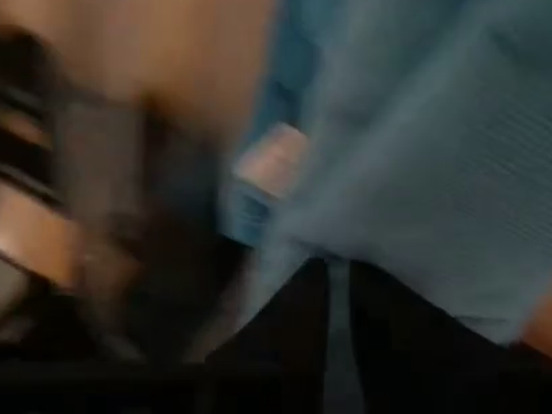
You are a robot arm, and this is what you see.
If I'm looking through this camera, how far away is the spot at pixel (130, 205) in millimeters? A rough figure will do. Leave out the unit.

213

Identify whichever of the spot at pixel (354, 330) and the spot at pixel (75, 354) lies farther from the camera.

spot at pixel (75, 354)

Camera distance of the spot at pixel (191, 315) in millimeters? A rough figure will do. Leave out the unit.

167

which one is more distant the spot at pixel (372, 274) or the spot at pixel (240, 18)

spot at pixel (240, 18)

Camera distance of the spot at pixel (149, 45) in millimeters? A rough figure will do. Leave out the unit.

180

